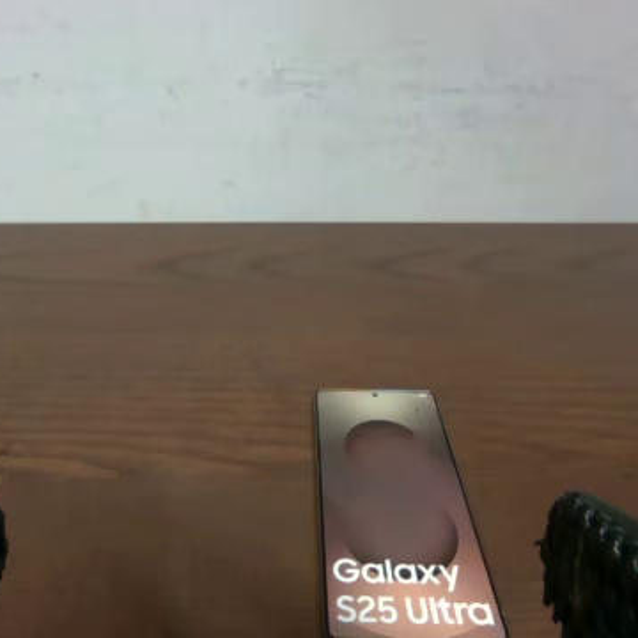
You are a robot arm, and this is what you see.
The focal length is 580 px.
Vertical direction from the gripper's centerline to the phone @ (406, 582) in wrist view = down
L/R of the phone w.r.t. gripper = right
fingertip plane to the phone = 4.3 inches
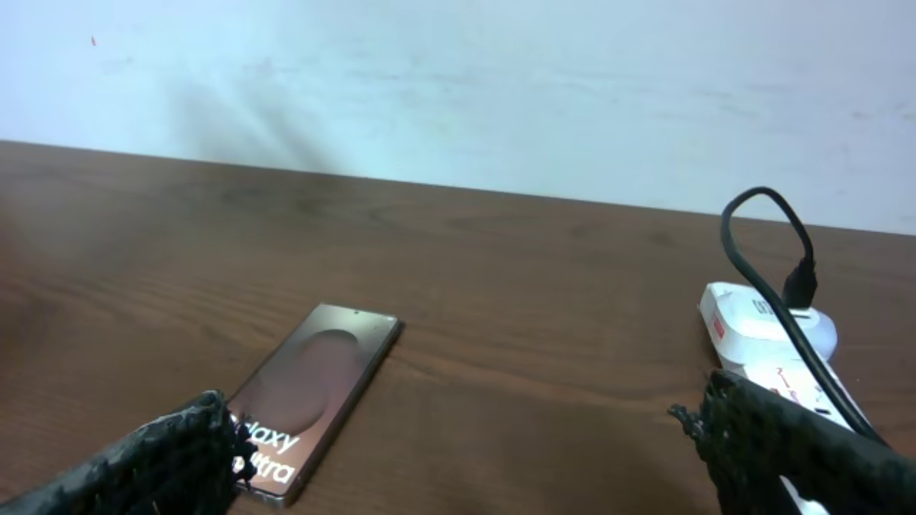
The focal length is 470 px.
L/R of the phone w.r.t. gripper = left
fingertip plane to the phone = 6.4 inches
